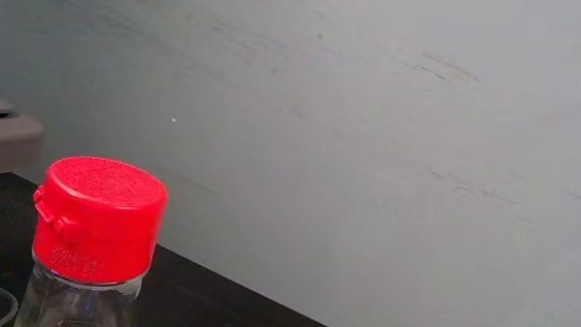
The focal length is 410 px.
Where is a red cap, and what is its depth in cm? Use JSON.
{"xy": [100, 206], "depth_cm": 9.2}
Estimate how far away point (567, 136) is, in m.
0.580
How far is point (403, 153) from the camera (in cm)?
63.0
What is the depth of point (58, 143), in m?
0.736
